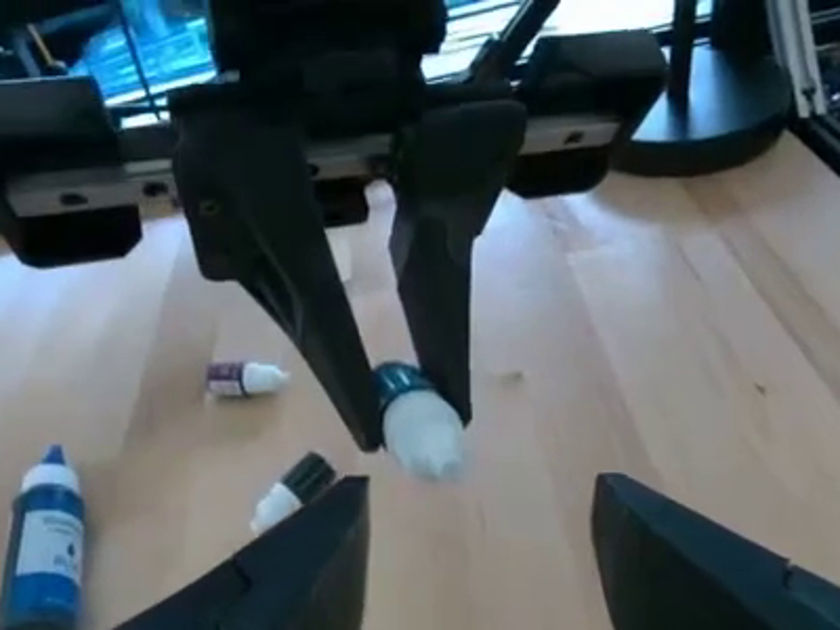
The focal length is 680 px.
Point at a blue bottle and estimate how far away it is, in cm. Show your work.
Pixel: (40, 589)
Edges: (10, 539), (80, 552)
Size in pixels = √((80 - 10)² + (552 - 539)²) = 71 px
Physical size ≈ 3.2 cm
Distance = focal length · physical size / size in pixels = 680 · 3.2 / 71 = 30.6 cm
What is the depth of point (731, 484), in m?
0.307
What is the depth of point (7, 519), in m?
0.381
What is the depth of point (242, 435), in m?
0.390
